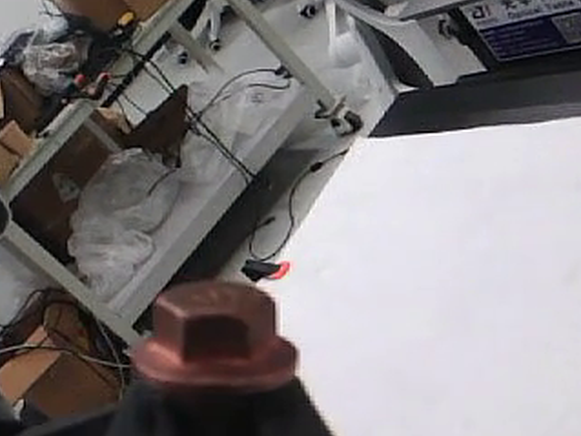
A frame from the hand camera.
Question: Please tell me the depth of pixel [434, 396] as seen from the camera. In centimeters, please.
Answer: Looks like 52.0 centimeters.

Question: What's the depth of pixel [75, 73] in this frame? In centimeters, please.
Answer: That's 239.5 centimeters.

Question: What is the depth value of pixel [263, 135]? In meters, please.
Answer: That's 2.645 meters.

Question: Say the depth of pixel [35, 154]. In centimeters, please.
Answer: That's 218.4 centimeters.

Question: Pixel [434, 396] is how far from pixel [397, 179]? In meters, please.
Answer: About 0.228 meters.

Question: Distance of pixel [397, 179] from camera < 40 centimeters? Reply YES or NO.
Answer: NO

